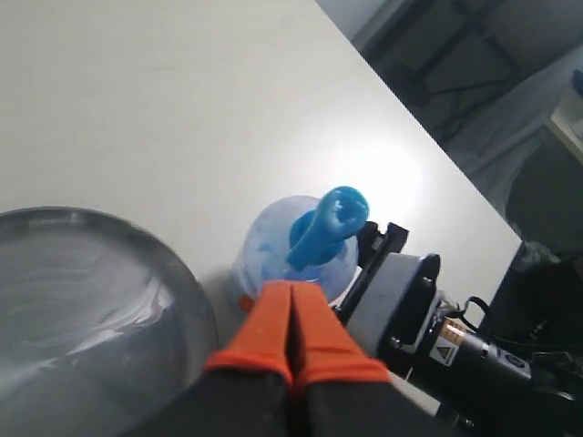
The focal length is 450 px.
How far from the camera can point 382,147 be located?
789 millimetres

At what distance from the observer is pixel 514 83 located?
7.672 feet

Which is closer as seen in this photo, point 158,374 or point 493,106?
point 158,374

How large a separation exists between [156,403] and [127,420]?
0.03 metres

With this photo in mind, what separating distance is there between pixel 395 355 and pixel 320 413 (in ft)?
0.86

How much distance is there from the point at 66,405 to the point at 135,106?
0.33 m

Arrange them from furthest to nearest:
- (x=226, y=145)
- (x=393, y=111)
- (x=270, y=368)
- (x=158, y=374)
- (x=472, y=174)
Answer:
(x=472, y=174), (x=393, y=111), (x=226, y=145), (x=158, y=374), (x=270, y=368)

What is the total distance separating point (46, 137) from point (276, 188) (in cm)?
27.1

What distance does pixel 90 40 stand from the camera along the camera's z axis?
0.56 meters

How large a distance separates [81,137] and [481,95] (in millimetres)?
2417

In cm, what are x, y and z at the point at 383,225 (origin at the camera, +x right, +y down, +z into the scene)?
(14.0, 4.1, 67.5)

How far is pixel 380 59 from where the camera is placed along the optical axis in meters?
2.36

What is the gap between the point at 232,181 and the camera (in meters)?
0.56

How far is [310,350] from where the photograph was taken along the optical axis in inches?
3.30

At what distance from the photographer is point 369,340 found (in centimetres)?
30.5

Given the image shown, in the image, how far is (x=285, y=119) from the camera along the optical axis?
684mm

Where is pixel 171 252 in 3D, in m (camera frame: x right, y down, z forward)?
(-0.118, 0.055, 0.449)

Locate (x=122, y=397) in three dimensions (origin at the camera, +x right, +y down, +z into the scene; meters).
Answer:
(-0.138, 0.164, 0.372)

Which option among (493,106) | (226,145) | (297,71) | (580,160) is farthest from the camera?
(493,106)

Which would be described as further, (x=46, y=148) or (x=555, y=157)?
(x=555, y=157)

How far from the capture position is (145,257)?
0.44m

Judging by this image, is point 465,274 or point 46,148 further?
point 465,274

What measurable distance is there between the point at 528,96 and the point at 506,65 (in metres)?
0.38
